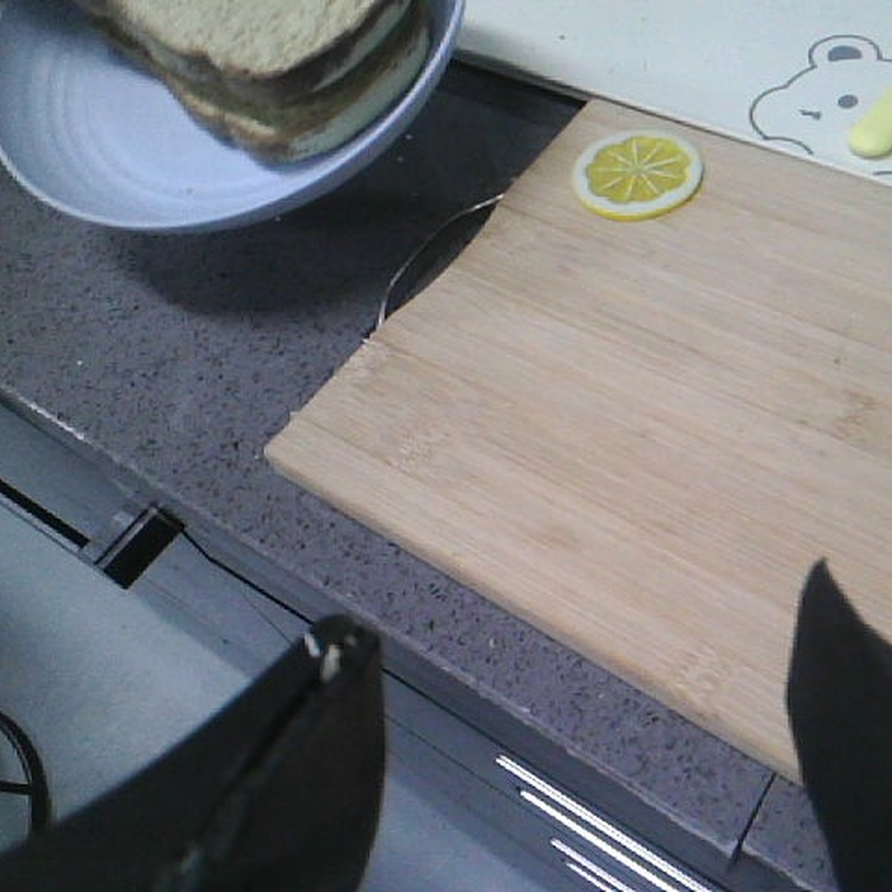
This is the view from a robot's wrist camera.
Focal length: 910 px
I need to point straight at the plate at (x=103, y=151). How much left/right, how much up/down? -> left: 214 mm, up: 40 mm
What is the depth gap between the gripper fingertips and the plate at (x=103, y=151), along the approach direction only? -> 337 mm
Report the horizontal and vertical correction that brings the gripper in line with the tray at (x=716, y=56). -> right: 75 mm, up: 82 mm
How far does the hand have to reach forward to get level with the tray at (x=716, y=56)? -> 421 mm
